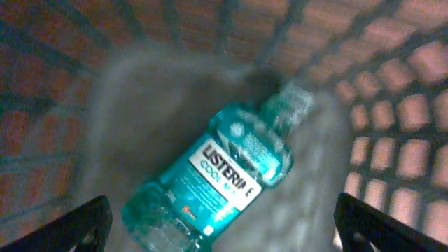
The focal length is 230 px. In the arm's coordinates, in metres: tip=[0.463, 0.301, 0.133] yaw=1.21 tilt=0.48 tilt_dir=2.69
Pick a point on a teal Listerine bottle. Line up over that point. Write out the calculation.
Teal Listerine bottle: pixel (180, 210)
Going straight down, the gripper lands at: (218, 174)
Gap right in the picture ≈ -0.027 m
Gap up in the picture ≈ -0.027 m
Picture right, in the arm's axes = (cos(yaw), sin(yaw)) = (cos(1.21), sin(1.21)) = (0.353, 0.936)
Picture up, in the arm's axes = (-sin(yaw), cos(yaw)) = (-0.936, 0.353)
Move = gap right · picture right + gap up · picture up = -0.027 · (0.353, 0.936) + (-0.027) · (-0.936, 0.353) = (0.016, -0.035) m
New position = tip + move = (0.463, 0.301) + (0.016, -0.035) = (0.479, 0.266) m
Length of the move = √(0.016² + (-0.035)²) = 0.038 m
Lined up to begin with (within 0.02 m)? 0.038 ≥ 0.02, so no
